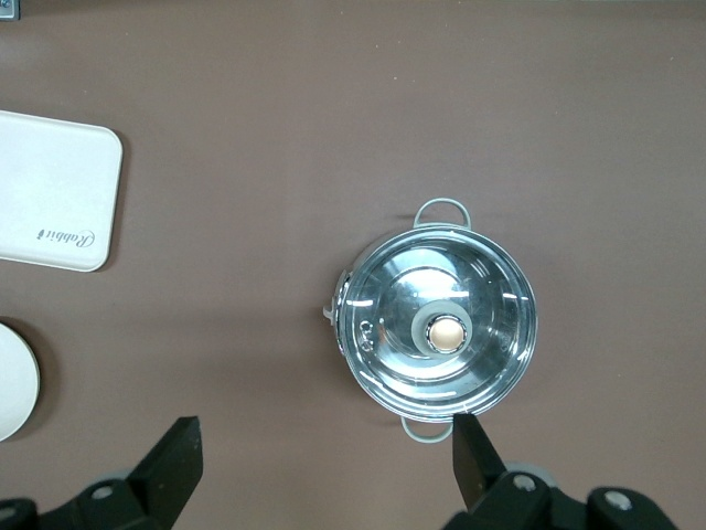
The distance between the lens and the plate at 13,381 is 64.5 centimeters.
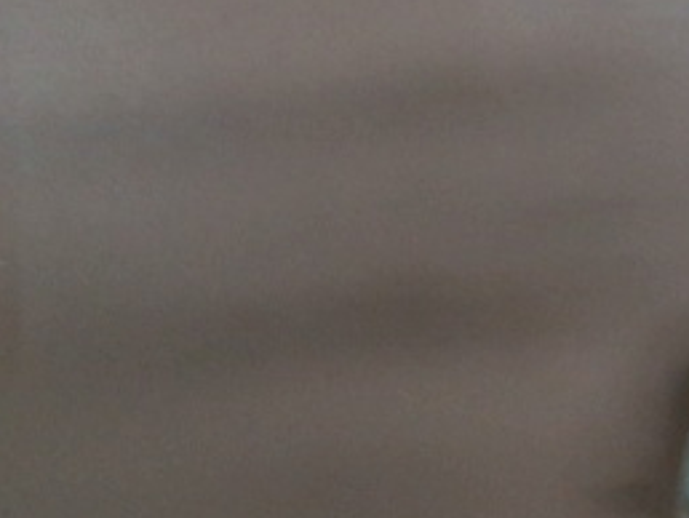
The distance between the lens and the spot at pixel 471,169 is 46.9 centimeters.
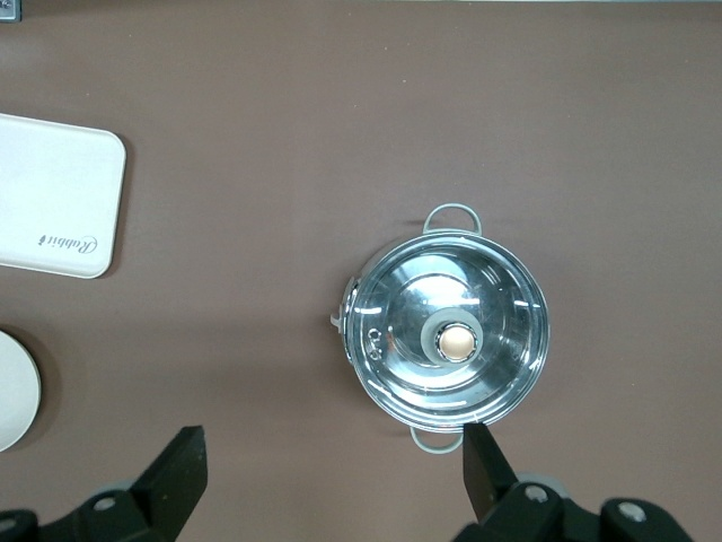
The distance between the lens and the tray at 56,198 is 64.3 centimeters.
